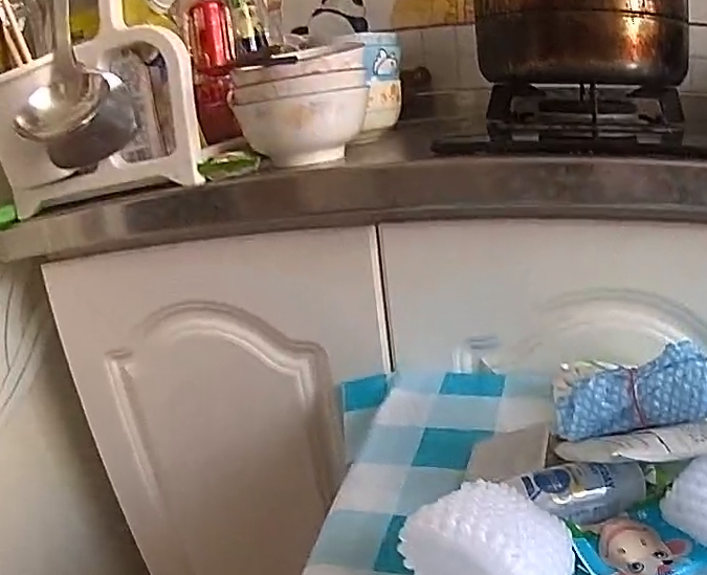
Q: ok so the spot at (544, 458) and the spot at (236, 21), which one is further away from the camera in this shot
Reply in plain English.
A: Probably the spot at (236, 21).
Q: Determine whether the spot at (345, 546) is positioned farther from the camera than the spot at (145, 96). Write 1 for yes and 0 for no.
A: 0
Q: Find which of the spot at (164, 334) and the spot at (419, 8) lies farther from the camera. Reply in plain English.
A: It would be the spot at (419, 8).
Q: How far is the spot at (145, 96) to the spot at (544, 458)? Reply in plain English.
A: I'd say 19.3 inches.
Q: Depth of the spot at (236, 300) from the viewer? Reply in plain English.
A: Close to 24.9 inches.
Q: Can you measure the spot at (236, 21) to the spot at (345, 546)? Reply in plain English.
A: It comes to 26.2 inches.
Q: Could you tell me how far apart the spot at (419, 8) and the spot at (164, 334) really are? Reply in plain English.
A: Best guess: 26.1 inches.
